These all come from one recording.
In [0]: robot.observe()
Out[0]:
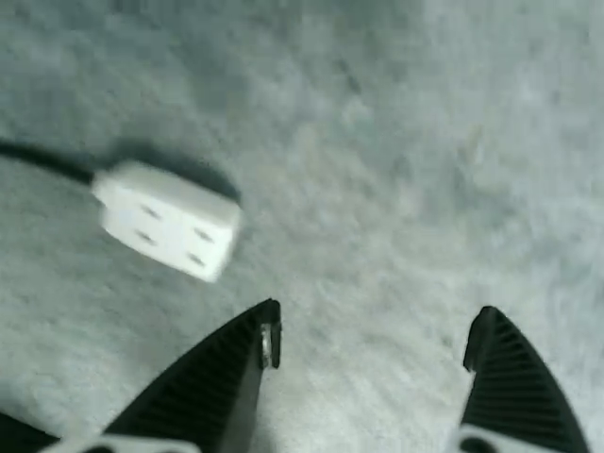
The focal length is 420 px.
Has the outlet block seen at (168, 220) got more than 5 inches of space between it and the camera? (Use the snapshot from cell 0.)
Yes
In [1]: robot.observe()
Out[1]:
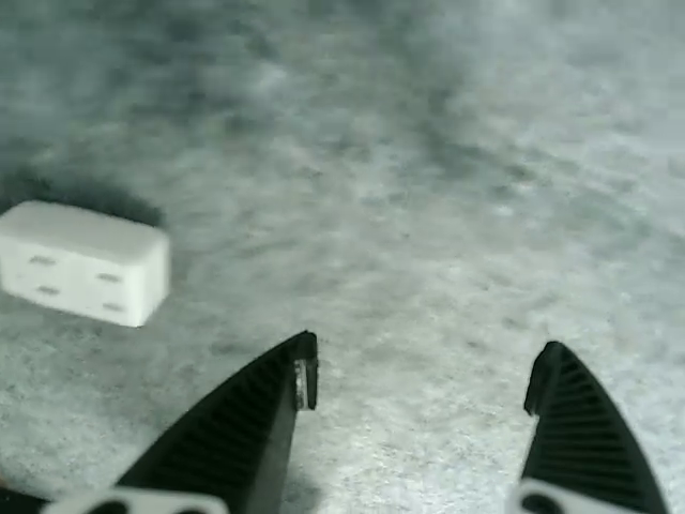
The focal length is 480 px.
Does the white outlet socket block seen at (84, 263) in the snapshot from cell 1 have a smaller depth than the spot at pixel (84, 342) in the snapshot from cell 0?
Yes
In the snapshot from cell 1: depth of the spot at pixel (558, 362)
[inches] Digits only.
4.3
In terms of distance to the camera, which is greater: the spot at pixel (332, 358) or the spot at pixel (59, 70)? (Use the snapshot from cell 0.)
spot at pixel (332, 358)
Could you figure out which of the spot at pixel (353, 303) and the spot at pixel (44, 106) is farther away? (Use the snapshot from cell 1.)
spot at pixel (353, 303)
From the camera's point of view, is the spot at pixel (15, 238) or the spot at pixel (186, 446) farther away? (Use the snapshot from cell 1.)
spot at pixel (15, 238)
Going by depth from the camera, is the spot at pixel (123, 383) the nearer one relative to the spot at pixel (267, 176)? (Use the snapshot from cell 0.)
No
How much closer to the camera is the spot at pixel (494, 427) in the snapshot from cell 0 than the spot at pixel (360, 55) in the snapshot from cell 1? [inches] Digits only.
2.1
